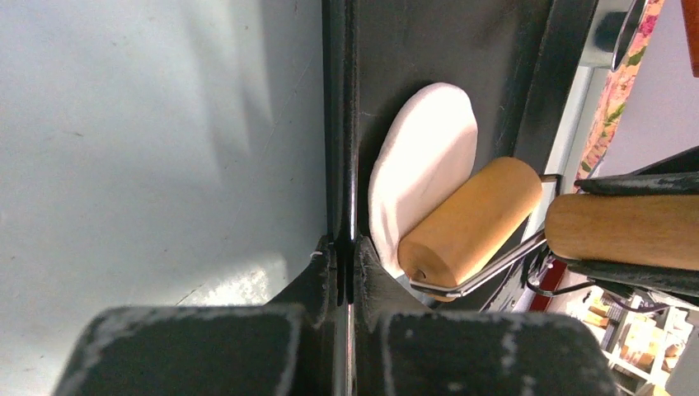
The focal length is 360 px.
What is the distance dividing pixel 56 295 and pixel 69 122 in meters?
0.042

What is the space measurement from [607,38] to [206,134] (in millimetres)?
339

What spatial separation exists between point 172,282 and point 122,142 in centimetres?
4.5

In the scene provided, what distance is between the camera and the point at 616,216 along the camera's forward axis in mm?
138

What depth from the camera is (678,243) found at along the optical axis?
12.6 centimetres

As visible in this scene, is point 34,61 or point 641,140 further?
point 641,140

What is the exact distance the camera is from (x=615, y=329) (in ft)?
7.397

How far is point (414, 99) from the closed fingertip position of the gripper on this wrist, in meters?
0.069

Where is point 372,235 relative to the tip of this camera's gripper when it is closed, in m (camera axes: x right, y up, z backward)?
(0.011, 0.002, -0.014)

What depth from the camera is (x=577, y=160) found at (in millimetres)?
474

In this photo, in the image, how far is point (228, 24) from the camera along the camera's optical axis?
0.298 feet

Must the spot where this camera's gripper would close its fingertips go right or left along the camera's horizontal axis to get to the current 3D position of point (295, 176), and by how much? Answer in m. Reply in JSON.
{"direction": "left", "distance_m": 0.019}

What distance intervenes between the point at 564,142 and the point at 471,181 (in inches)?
11.95

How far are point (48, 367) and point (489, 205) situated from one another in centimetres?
18.4

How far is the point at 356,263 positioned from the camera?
0.109 metres

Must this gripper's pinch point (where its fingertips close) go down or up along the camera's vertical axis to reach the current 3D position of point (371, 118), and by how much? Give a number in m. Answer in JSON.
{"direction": "up", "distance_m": 0.051}

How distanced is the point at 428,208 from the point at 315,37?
10.9cm

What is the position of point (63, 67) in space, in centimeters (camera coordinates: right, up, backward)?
(-5.8, 2.6, -7.0)

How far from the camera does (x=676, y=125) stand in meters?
0.629

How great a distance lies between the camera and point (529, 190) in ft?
0.664

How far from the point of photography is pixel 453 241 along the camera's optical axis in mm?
169

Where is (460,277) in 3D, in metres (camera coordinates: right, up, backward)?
(0.051, -0.037, -0.165)

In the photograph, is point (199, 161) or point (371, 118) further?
point (371, 118)

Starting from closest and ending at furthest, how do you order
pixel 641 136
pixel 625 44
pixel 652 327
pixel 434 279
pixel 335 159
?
1. pixel 335 159
2. pixel 434 279
3. pixel 625 44
4. pixel 641 136
5. pixel 652 327

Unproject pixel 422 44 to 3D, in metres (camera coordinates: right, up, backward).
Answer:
(0.030, 0.065, -0.151)

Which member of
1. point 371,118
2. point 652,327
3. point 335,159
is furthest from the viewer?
point 652,327

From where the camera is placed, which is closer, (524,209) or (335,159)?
(335,159)
